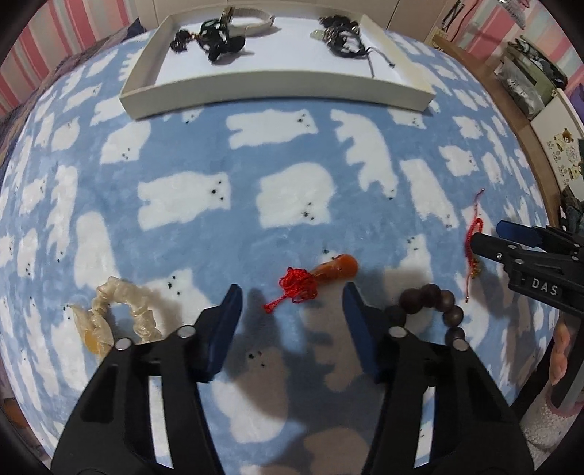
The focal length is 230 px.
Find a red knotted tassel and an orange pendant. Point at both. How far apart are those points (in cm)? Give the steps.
Red knotted tassel: at (298, 287), depth ≈ 13.5 cm
Orange pendant: at (334, 269), depth ≈ 14.4 cm
Offset in the image plane ≈ 2.6 cm
Depth offset = 14.4 - 13.5 = 0.9 cm
Total distance = √(offset in the image plane² + depth offset²) = √(2.6² + 0.9²) = 2.8 cm
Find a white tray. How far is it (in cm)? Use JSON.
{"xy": [277, 91], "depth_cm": 17.5}
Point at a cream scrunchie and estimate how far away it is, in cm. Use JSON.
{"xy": [120, 314], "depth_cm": 11.9}
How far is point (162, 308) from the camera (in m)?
0.127
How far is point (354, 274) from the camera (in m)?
0.147
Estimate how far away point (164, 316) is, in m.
0.126
